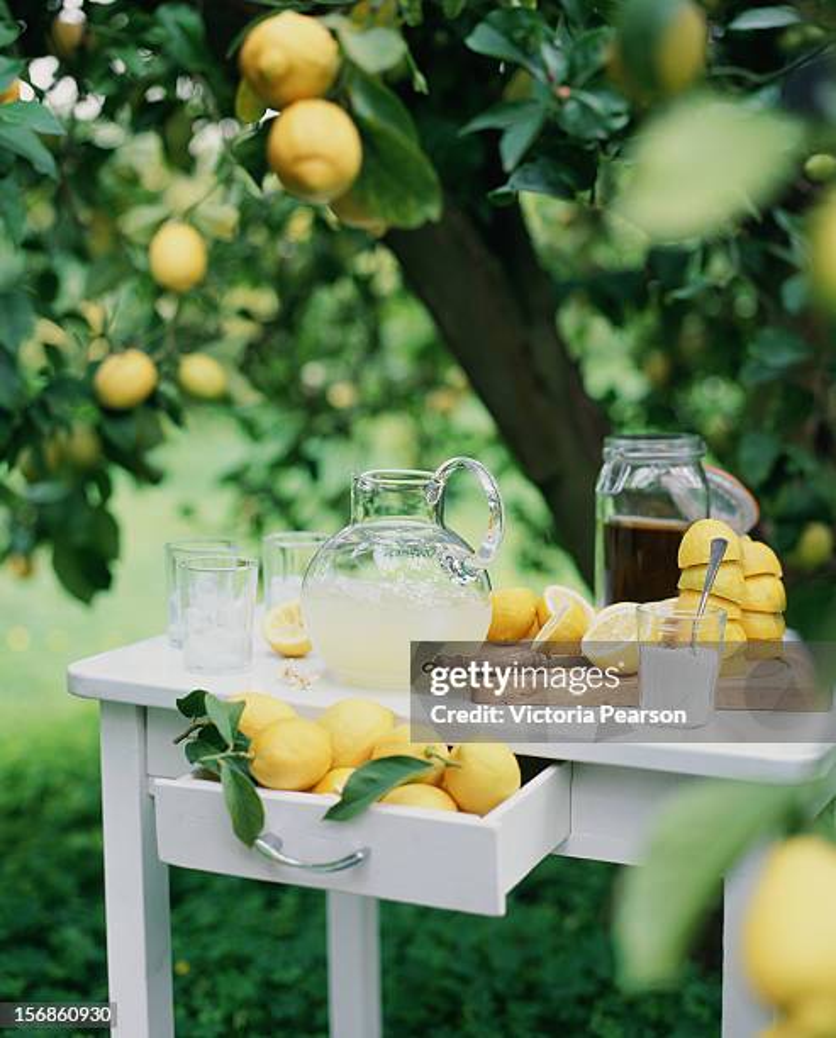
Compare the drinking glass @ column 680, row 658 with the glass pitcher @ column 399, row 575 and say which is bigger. the glass pitcher
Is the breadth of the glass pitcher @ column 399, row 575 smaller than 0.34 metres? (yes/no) yes
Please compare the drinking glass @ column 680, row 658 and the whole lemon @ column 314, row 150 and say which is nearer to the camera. the whole lemon
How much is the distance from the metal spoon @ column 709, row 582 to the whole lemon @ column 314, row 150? around 0.6 metres
